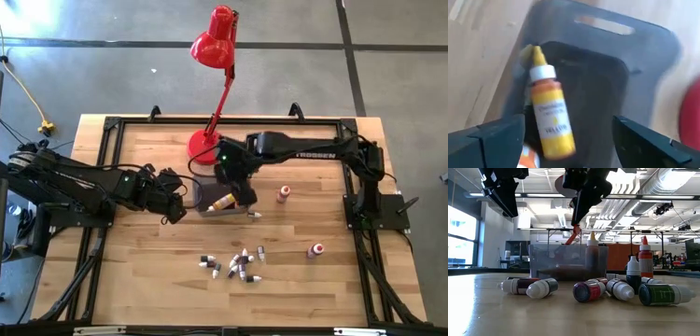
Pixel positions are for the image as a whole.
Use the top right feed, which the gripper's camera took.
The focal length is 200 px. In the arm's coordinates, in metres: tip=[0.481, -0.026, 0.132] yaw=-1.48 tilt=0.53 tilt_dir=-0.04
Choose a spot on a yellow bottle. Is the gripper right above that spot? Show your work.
Yellow bottle: pixel (551, 119)
Where the gripper would land: (555, 122)
Error right in the image: about -0.003 m
Error up in the image: about 0.003 m
Image right, in the arm's axes = (cos(yaw), sin(yaw)) = (cos(-1.48), sin(-1.48)) = (0.091, -0.996)
Image up, in the arm's axes = (-sin(yaw), cos(yaw)) = (0.996, 0.091)
Move = error right * image right + error up * image up = -0.003 * (0.091, -0.996) + 0.003 * (0.996, 0.091) = (0.003, 0.003) m
Target = tip + move = (0.481, -0.026) + (0.003, 0.003) = (0.484, -0.023) m
Distance to move = sqrt(0.003^2 + 0.003^2) = 0.004 m
Lined up (within 0.02 m)? 0.004 < 0.02, so yes
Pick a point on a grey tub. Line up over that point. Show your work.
Grey tub: pixel (647, 51)
Where the gripper would land: (555, 122)
Error right in the image: about 0.125 m
Error up in the image: about 0.092 m
Image right, in the arm's axes = (cos(yaw), sin(yaw)) = (cos(-1.48), sin(-1.48)) = (0.091, -0.996)
Image up, in the arm's axes = (-sin(yaw), cos(yaw)) = (0.996, 0.091)
Move = error right * image right + error up * image up = 0.125 * (0.091, -0.996) + 0.092 * (0.996, 0.091) = (0.103, -0.116) m
Target = tip + move = (0.481, -0.026) + (0.103, -0.116) = (0.584, -0.142) m
Distance to move = sqrt(0.103^2 + (-0.116)^2) = 0.155 m
Lined up to begin with (within 0.02 m)? 0.155 >= 0.02, so no
